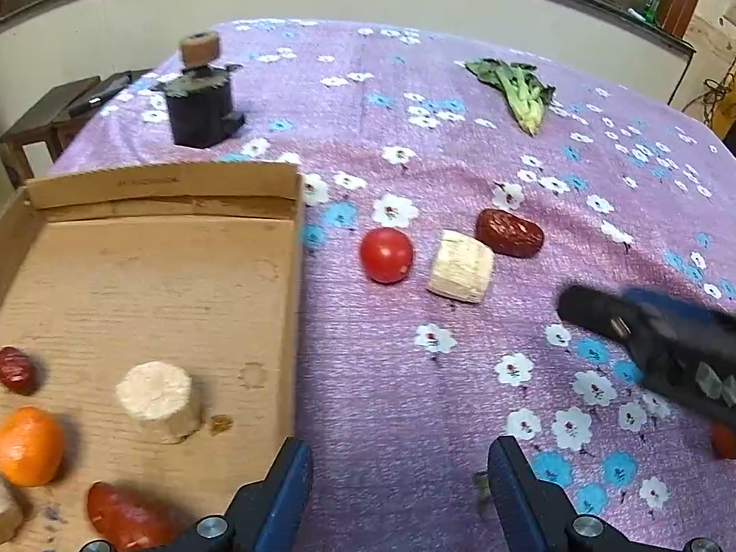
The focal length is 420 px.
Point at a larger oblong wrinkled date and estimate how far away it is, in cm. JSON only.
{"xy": [510, 232], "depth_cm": 23.9}
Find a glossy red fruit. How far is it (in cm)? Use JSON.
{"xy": [127, 517], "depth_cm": 11.4}
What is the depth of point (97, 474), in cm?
14.1
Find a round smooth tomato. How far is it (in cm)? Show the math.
Location: (387, 255)
Opposite edges: (358, 253), (414, 260)
Apparent size = √((414 − 358)² + (260 − 253)²) = 56 px
True size ≈ 3.0 cm
Distance = focal length × true size / apparent size = 420 × 3.0 / 56 = 22.5 cm
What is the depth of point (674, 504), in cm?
17.8
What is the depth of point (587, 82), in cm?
51.7
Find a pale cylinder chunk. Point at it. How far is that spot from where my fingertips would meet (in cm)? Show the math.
Where the fingertips would meet: at (398, 447), depth ≈ 13.1 cm
Pale cylinder chunk: at (461, 267), depth ≈ 21.1 cm
Ahead = object depth − fingertip depth = 21.1 − 13.1 = 8.0 cm
Right of the fingertips ≈ 3.2 cm
Down from the fingertips ≈ -7.1 cm
Distance = √(ahead² + right² + down²) = √(8.0² + 3.2² + (-7.1)²) = 11.2 cm
